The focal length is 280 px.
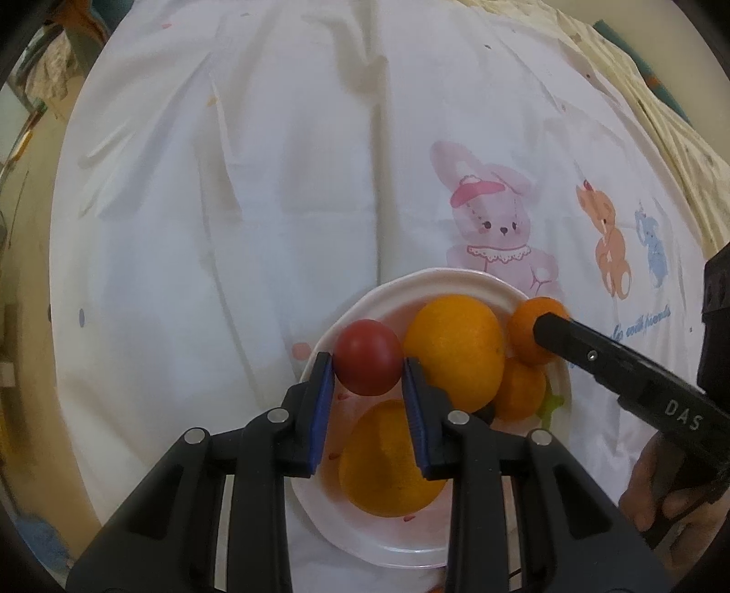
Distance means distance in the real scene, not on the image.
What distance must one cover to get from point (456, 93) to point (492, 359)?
0.245 meters

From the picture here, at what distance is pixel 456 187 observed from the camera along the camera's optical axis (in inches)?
7.62

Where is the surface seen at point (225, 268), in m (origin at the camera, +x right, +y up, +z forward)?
(-0.077, 0.013, 0.139)

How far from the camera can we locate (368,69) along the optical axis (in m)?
0.172

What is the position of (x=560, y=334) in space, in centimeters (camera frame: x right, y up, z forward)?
(9.8, -2.1, 11.7)

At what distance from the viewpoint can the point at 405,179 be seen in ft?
0.582

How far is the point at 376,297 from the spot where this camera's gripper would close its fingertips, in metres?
0.037

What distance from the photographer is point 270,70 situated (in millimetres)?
168

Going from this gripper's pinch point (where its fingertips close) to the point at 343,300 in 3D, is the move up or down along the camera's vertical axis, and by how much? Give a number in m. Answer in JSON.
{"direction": "up", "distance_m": 0.030}

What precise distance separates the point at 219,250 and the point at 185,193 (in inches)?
1.86

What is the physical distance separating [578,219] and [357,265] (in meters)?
0.225

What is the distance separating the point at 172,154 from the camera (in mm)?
137

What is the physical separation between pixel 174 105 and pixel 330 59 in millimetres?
137

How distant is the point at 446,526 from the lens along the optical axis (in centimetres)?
13.7

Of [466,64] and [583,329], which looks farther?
[466,64]

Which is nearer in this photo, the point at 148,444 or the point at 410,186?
the point at 148,444

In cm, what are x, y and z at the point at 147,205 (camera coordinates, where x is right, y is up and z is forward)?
(-13.3, 5.3, 12.6)

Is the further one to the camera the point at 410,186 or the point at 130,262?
the point at 410,186

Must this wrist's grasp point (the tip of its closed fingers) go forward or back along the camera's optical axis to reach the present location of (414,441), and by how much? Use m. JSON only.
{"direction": "back", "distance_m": 0.049}

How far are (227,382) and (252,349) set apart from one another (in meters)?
0.023

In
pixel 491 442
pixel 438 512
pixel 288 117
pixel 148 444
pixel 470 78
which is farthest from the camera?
pixel 470 78

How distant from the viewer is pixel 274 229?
0.496ft

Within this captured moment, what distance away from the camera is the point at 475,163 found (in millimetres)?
201

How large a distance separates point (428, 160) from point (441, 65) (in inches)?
5.79

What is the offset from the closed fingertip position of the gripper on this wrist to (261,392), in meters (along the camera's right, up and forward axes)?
(-0.055, -0.018, 0.003)

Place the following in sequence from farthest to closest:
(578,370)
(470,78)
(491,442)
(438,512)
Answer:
(470,78) > (578,370) > (438,512) > (491,442)

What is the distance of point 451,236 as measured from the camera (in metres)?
0.186
